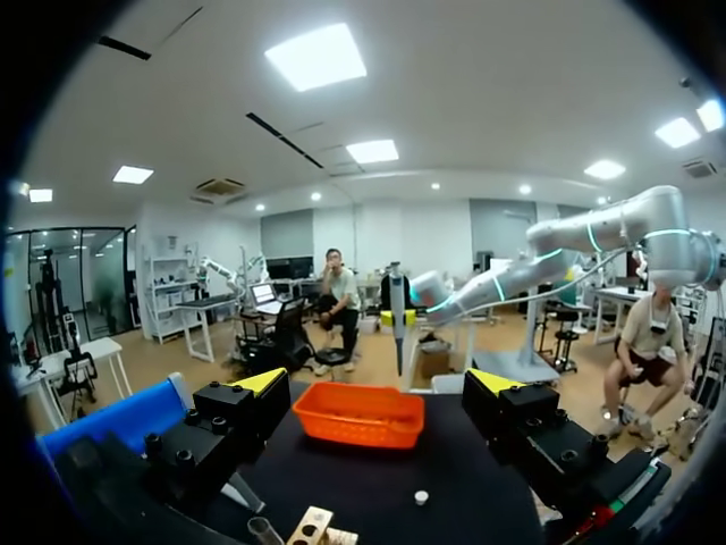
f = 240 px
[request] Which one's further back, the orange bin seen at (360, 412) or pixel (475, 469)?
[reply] the orange bin seen at (360, 412)
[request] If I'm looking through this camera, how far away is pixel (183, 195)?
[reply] about 10.3 ft
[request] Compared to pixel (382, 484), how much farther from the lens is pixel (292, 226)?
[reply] about 17.9 ft
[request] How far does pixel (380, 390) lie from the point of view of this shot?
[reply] about 1.9 ft
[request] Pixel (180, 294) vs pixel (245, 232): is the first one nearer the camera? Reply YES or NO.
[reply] YES
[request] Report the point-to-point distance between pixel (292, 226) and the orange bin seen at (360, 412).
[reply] about 19.4 ft
